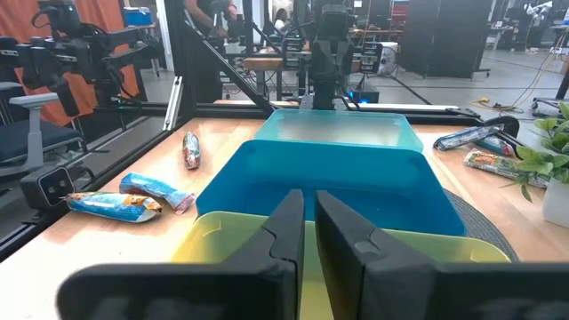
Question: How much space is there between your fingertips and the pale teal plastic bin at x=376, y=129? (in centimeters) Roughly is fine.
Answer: Something like 41 centimeters.

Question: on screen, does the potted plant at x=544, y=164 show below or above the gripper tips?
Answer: In the shot, the potted plant at x=544, y=164 is above the gripper tips.

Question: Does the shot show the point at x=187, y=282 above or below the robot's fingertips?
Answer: The point at x=187, y=282 appears below the robot's fingertips in the shot.

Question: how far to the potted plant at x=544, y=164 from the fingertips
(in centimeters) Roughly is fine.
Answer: Something like 35 centimeters.

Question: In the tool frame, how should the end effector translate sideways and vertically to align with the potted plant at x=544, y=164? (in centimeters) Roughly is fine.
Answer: Move the gripper 28 centimeters right and 6 centimeters down.

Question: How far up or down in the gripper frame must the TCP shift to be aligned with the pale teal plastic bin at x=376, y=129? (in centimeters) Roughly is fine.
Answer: Shift 7 centimeters down.

